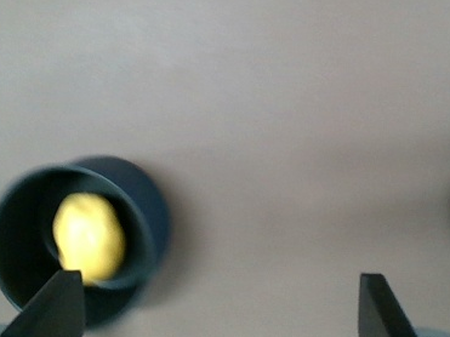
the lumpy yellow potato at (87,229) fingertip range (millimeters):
345
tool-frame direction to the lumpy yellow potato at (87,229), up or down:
down
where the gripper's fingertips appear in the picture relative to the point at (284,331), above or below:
above
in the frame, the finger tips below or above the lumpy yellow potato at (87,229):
below
